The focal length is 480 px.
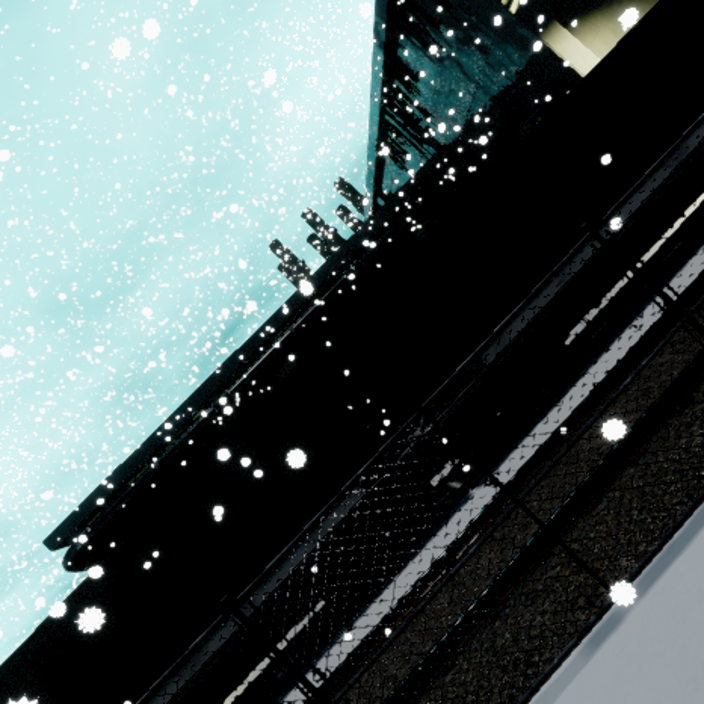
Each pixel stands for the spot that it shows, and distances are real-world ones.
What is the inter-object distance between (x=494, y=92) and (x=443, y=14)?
3.92 meters

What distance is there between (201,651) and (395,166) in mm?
33554

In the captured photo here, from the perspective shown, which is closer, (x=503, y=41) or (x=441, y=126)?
(x=441, y=126)

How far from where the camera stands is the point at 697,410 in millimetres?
4692

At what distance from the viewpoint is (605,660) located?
10.4ft

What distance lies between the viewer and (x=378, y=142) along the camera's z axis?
33.1 m

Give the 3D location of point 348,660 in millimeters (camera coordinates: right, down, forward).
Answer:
(-51, 4356, 6358)

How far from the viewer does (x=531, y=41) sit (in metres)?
19.9

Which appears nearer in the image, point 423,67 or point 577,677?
point 577,677

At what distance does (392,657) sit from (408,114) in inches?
1185

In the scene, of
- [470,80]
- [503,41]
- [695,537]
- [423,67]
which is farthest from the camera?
[423,67]

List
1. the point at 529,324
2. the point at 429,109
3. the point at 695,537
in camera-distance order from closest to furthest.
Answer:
the point at 695,537 < the point at 529,324 < the point at 429,109

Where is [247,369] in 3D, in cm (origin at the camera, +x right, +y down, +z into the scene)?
(-585, 112, 2717)

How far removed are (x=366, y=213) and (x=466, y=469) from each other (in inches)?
1474

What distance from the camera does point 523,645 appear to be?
12.8 ft

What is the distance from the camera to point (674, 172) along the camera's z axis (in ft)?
32.4

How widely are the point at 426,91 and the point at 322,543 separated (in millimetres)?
26014

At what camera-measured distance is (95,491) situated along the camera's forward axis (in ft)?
82.3

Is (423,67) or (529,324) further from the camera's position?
(423,67)

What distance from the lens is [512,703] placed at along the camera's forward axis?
11.5 ft

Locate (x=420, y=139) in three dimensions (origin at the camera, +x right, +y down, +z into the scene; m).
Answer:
(4.08, -12.28, 29.98)

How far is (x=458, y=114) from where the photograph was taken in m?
26.8

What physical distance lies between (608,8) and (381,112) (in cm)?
1303
